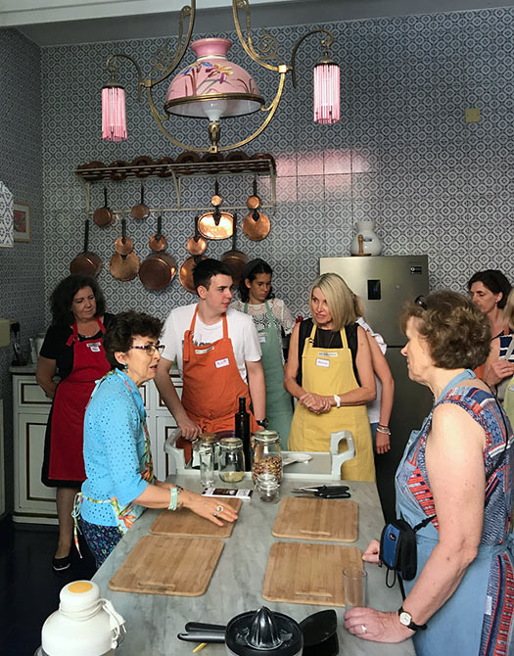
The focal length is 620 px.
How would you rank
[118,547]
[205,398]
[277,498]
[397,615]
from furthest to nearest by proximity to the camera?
[205,398] → [277,498] → [118,547] → [397,615]

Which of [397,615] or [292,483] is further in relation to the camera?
[292,483]

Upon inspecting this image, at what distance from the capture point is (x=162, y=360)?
306 cm

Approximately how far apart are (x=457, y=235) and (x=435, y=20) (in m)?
1.57

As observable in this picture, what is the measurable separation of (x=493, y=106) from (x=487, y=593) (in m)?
3.93

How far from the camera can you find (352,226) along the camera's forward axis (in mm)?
4672

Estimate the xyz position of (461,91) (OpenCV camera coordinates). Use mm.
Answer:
(1488, -1719, 4500)

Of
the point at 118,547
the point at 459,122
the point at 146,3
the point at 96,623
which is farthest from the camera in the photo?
the point at 459,122

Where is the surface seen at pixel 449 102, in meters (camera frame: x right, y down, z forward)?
(1.41, -1.65, 4.51)

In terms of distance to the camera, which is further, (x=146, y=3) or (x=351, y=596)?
(x=146, y=3)

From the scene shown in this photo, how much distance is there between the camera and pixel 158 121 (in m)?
2.02

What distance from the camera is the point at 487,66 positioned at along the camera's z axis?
447 centimetres

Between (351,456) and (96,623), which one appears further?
(351,456)

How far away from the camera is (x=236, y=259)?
4.67 m

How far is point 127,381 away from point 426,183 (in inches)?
130

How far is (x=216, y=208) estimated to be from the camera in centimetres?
473

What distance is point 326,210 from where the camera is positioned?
185 inches

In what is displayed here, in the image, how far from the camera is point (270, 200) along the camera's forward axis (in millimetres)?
4742

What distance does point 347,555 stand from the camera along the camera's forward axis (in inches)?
65.0

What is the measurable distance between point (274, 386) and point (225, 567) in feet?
7.84

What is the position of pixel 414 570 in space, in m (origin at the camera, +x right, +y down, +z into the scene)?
(0.38, 0.59, 1.50)

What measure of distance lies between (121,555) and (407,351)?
94 centimetres

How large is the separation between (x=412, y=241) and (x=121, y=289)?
7.44 feet
